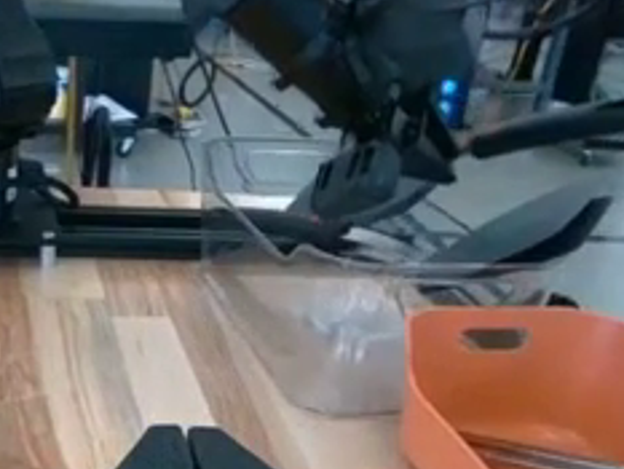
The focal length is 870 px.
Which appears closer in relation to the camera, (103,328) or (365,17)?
(365,17)

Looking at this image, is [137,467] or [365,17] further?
[365,17]

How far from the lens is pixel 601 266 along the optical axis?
3642mm

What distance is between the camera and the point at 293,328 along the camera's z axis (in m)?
0.56

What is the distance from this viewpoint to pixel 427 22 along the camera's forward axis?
54.1 cm

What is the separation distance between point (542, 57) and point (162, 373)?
526.3cm

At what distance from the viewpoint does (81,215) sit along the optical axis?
0.74m

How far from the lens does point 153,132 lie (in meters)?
4.38

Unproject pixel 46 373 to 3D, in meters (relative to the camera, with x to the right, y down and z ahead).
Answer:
(-0.165, 0.087, 0.525)

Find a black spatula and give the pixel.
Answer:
[507, 231]

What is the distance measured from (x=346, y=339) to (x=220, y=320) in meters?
0.14

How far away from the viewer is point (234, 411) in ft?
1.74

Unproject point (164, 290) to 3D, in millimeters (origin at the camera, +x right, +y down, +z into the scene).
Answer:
(-114, 43, 672)

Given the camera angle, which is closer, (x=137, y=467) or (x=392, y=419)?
(x=137, y=467)

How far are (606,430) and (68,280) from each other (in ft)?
1.25

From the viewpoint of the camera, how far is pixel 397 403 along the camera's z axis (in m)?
0.56

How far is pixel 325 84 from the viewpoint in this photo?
54.8 centimetres

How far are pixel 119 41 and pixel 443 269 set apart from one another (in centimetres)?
67.5
